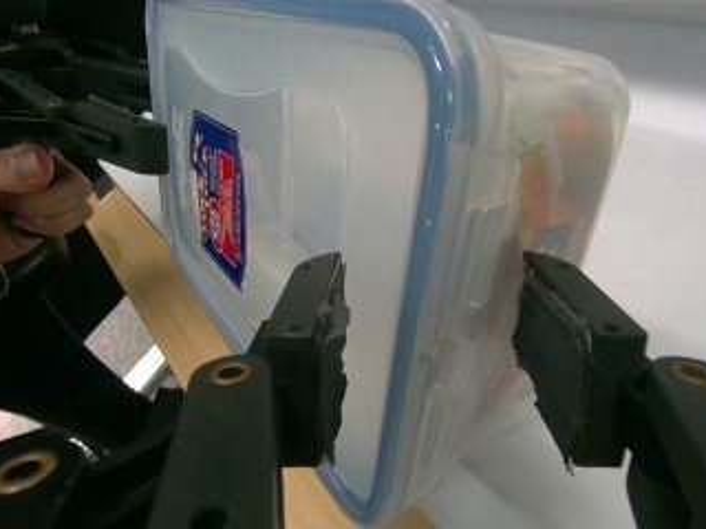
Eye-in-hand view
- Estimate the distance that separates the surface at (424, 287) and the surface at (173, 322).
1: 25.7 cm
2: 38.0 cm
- 1
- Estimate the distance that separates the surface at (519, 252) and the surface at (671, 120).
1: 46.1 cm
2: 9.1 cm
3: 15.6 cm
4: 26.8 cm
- 3
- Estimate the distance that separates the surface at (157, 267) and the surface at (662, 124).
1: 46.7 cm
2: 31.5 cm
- 2
